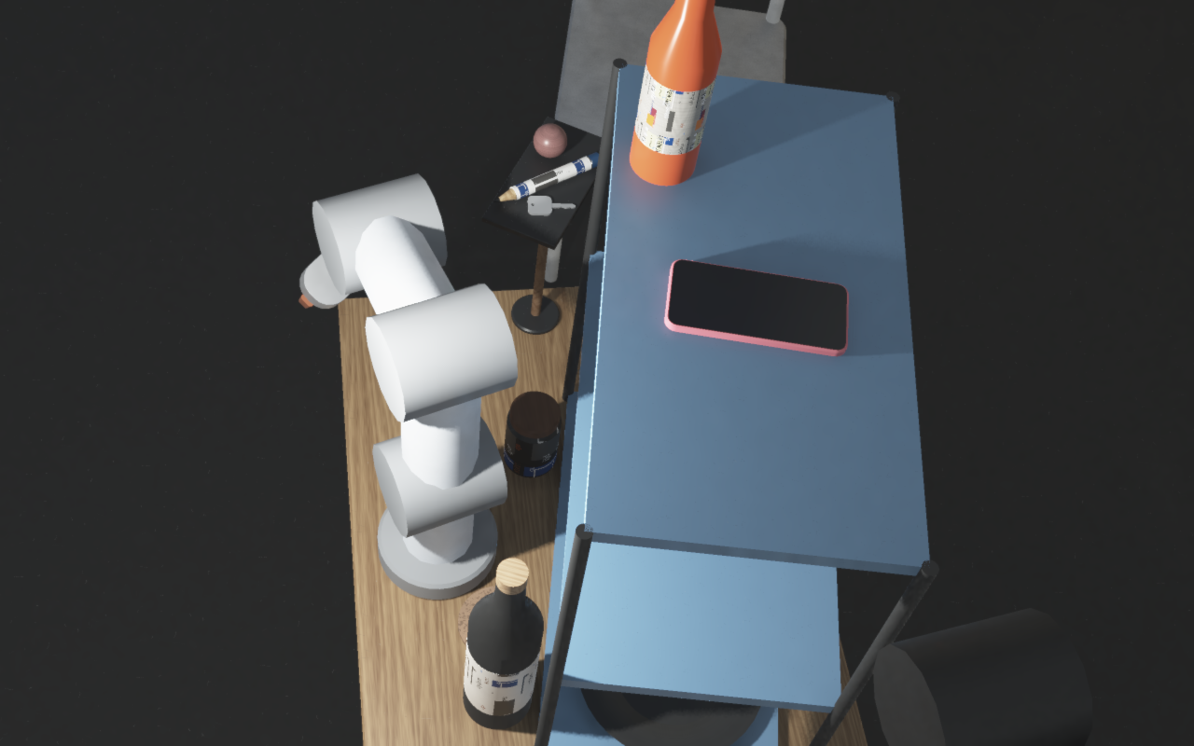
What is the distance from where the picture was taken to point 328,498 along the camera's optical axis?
9.014ft

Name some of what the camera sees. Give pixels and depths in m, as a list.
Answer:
- marker (550, 178): 1.671 m
- phone (757, 308): 1.211 m

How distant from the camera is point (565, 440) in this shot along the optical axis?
1.784 metres

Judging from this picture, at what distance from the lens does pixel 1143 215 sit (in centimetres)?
339.8

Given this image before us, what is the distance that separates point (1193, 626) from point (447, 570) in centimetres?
176.1

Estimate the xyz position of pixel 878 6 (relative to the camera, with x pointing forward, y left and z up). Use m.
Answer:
(3.727, -0.723, 0.941)

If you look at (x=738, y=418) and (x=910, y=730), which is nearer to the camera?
(x=910, y=730)

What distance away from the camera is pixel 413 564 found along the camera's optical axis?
5.395 feet

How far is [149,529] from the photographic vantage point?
2672 mm

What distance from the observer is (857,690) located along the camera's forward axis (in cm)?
127.2

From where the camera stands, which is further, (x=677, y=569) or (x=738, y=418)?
(x=677, y=569)

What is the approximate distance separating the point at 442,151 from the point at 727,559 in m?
2.061

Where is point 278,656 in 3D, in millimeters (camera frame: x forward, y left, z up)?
(2557, 562, -501)

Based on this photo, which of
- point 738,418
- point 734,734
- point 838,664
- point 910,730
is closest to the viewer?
point 910,730

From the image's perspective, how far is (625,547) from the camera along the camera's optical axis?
4.570ft

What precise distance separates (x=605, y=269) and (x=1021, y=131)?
8.388ft

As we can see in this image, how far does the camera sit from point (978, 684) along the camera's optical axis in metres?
0.889

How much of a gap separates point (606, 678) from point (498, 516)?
44.8 cm
